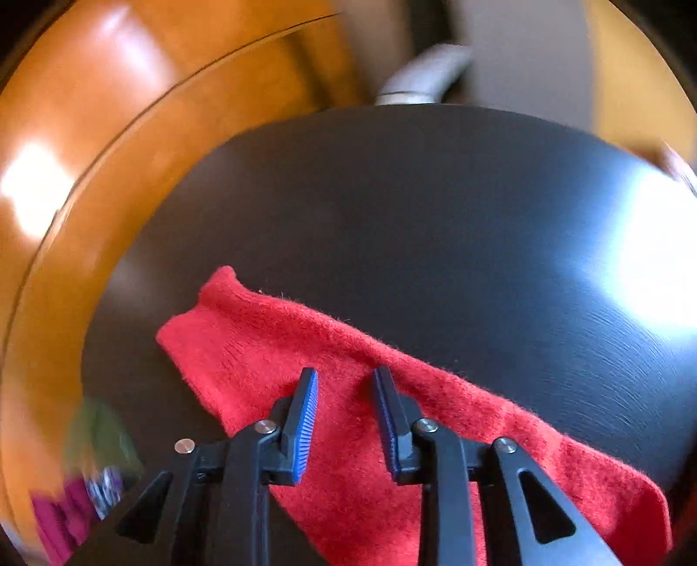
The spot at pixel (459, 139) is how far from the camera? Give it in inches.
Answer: 7.7 in, roughly.
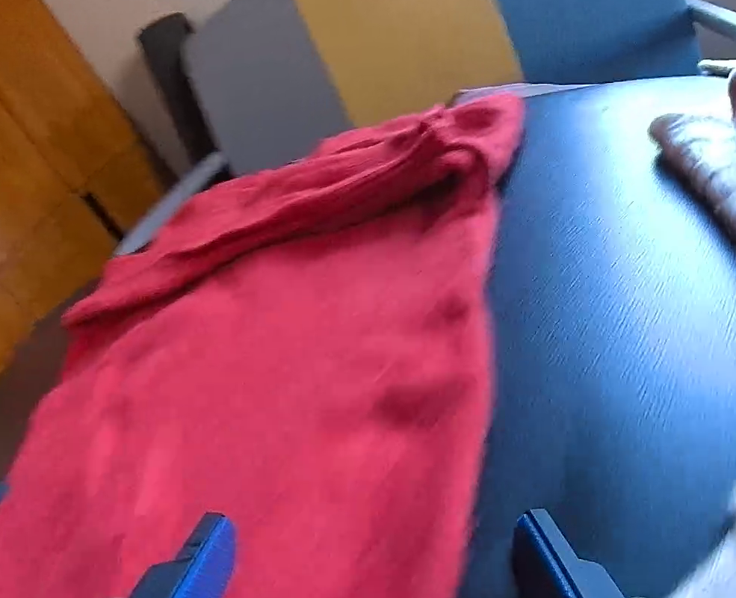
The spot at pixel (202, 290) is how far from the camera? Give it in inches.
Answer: 11.7 in, roughly.
